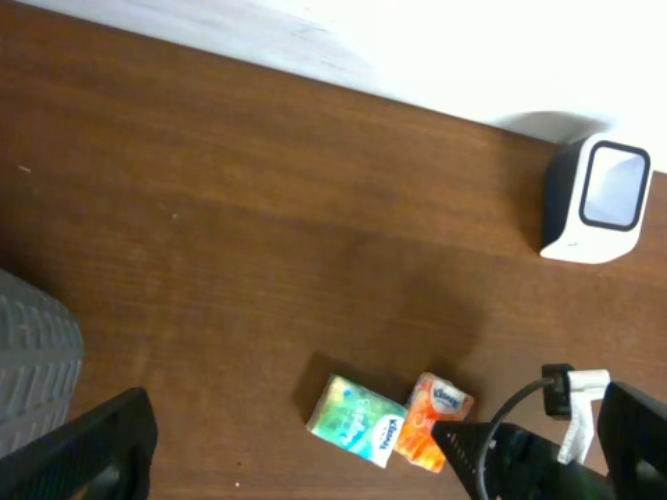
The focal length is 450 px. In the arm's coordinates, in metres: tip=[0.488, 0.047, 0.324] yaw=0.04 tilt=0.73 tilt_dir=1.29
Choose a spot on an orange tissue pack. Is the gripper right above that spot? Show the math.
Orange tissue pack: at (439, 402)
Where the gripper would land: (280, 367)
Error right in the picture: about 0.143 m
Error up in the picture: about -0.030 m
Picture right, in the arm's axes = (cos(yaw), sin(yaw)) = (cos(0.04), sin(0.04)) = (0.999, 0.040)
Picture up, in the arm's axes = (-sin(yaw), cos(yaw)) = (-0.040, 0.999)
Move = error right * picture right + error up * picture up = 0.143 * (0.999, 0.040) + (-0.030) * (-0.040, 0.999) = (0.144, -0.024) m
Target = tip + move = (0.488, 0.047) + (0.144, -0.024) = (0.632, 0.023) m
Length of the move = sqrt(0.144^2 + (-0.024)^2) = 0.146 m
Lined up (within 0.02 m)? 0.146 >= 0.02, so no
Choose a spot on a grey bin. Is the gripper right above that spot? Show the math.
Grey bin: at (7, 331)
Where the gripper would land: (280, 367)
Error right in the picture: about -0.144 m
Error up in the picture: about 0.022 m
Picture right, in the arm's axes = (cos(yaw), sin(yaw)) = (cos(0.04), sin(0.04)) = (0.999, 0.040)
Picture up, in the arm's axes = (-sin(yaw), cos(yaw)) = (-0.040, 0.999)
Move = error right * picture right + error up * picture up = -0.144 * (0.999, 0.040) + 0.022 * (-0.040, 0.999) = (-0.145, 0.016) m
Target = tip + move = (0.488, 0.047) + (-0.145, 0.016) = (0.343, 0.063) m
Length of the move = sqrt((-0.145)^2 + 0.016^2) = 0.146 m
Lined up (within 0.02 m)? 0.146 >= 0.02, so no
